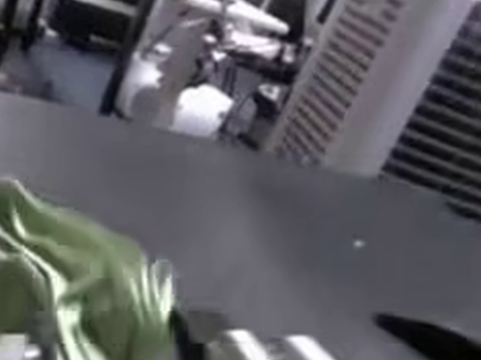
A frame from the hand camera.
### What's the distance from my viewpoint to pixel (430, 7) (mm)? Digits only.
1298

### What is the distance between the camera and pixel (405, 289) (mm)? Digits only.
612

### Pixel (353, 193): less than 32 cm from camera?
no

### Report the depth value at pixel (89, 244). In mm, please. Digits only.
255

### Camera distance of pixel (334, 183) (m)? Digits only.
0.791

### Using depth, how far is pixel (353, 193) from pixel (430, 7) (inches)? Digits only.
25.5

